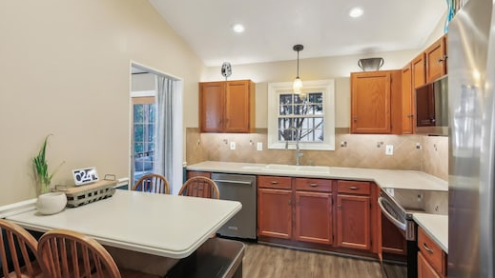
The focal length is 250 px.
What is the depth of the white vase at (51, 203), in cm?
158.2
